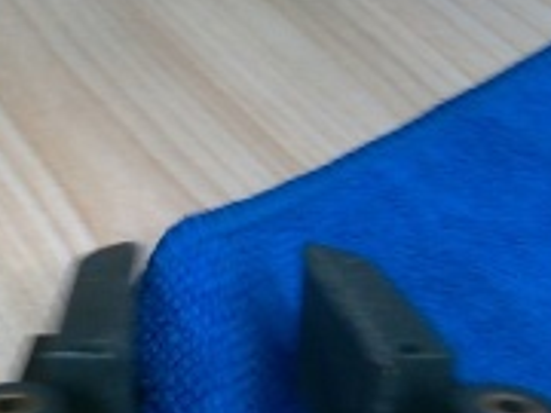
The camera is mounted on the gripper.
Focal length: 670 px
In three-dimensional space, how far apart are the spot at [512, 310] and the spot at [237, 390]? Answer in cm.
Around 4.4 centimetres

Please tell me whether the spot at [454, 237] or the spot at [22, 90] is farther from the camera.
The spot at [22, 90]

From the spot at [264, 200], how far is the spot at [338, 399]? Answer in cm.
Around 4.2 centimetres

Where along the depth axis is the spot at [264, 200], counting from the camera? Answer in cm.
Around 11.3 centimetres

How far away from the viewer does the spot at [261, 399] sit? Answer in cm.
Around 9.1 centimetres

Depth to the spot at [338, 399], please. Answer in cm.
Around 8.0 centimetres

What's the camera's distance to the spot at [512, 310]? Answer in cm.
Around 10.6 centimetres

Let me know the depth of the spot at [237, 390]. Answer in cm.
Around 9.1 centimetres

